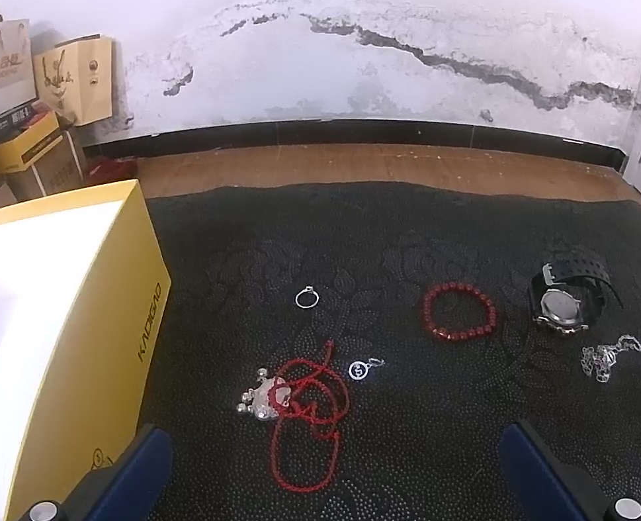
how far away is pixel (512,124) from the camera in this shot 151 cm
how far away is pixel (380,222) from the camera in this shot 41 cm
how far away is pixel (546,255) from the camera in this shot 37 cm
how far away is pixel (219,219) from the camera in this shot 43 cm
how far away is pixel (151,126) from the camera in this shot 153 cm
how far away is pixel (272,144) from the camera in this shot 160 cm
